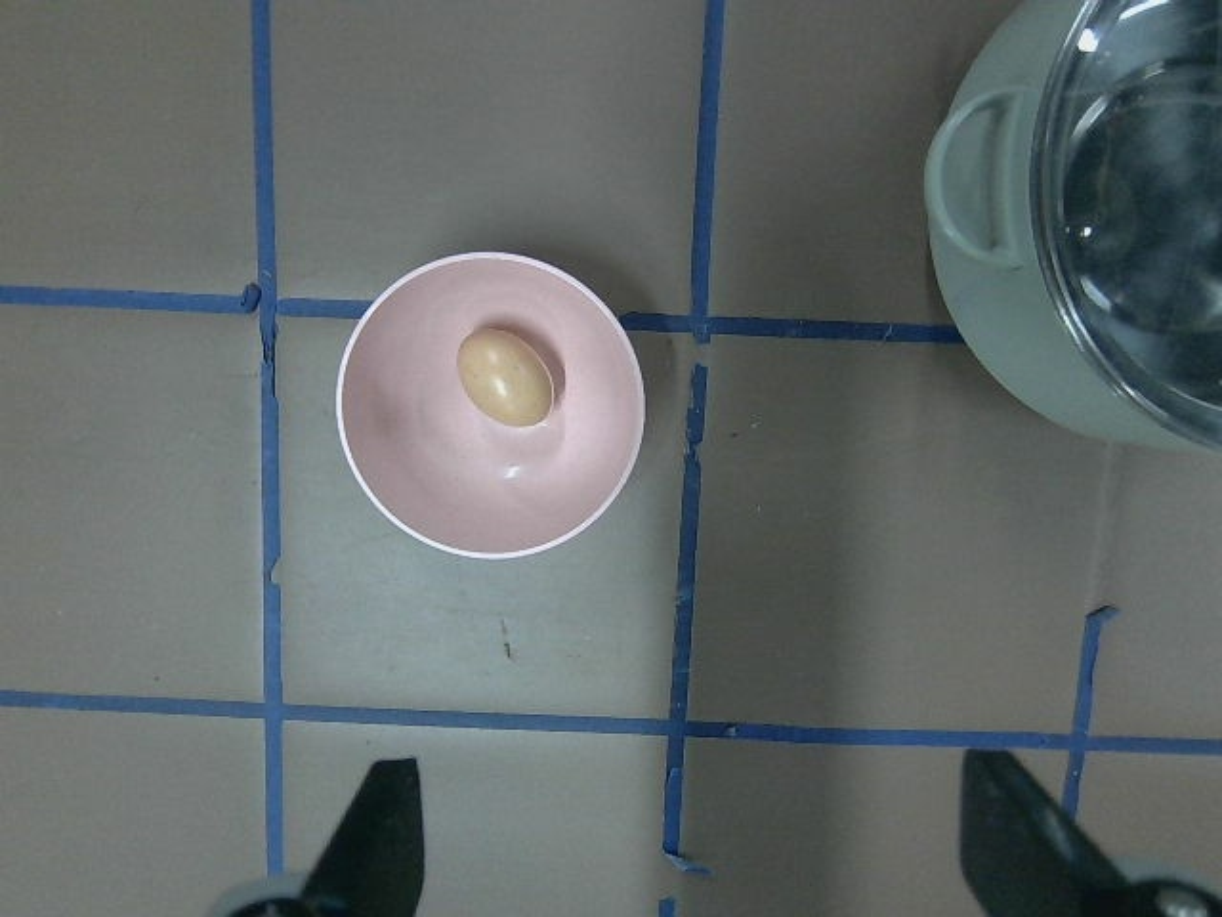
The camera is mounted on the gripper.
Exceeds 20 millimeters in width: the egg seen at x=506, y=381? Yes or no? yes
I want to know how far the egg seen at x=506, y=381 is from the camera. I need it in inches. Estimated at 17.9 inches.
